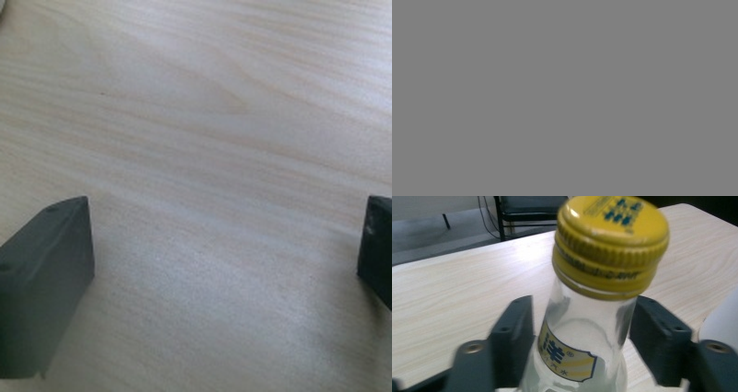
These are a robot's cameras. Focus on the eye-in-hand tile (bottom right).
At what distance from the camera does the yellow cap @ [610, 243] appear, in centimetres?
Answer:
5 centimetres
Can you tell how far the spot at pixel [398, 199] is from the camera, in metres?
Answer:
1.08 metres
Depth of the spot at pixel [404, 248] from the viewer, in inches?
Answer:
51 inches
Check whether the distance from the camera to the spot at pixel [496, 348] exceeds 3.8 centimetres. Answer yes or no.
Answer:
Yes
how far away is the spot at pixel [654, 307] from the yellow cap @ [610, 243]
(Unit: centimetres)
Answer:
5 centimetres
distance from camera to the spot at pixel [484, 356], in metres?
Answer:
0.06 metres
